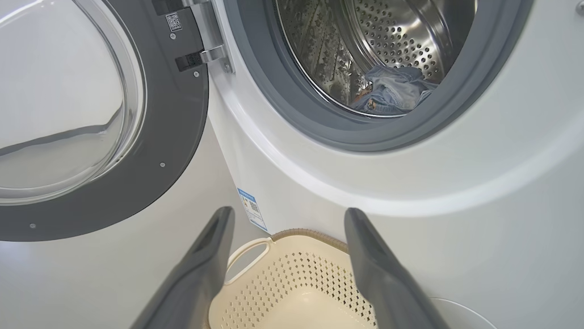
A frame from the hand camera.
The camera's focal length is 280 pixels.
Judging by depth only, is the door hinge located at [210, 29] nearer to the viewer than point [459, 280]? no
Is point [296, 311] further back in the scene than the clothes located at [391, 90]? yes
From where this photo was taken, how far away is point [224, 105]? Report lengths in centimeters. 49.4 cm
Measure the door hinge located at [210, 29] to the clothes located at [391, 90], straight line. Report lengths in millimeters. 277 mm
